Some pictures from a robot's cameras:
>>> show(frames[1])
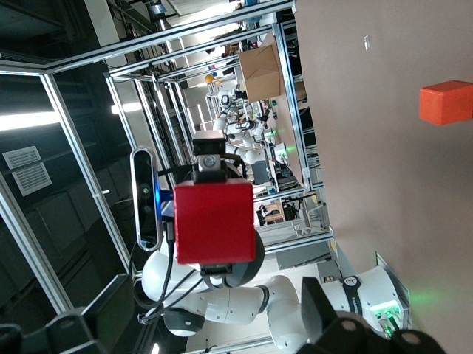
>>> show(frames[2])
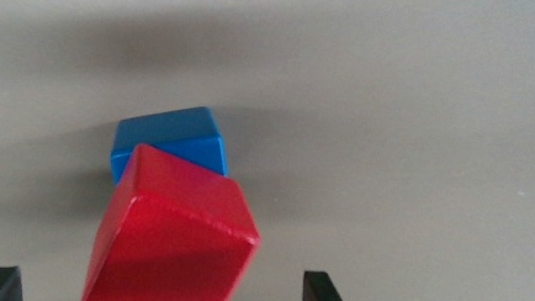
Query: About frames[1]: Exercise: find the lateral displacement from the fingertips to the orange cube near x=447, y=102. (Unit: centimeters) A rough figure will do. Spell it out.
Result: thirty-one centimetres right
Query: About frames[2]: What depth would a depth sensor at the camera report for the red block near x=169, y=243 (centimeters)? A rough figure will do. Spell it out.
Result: sixteen centimetres
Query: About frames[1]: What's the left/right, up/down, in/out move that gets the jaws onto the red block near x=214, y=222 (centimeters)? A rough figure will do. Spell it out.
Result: one centimetre left, then one centimetre up, then seven centimetres forward
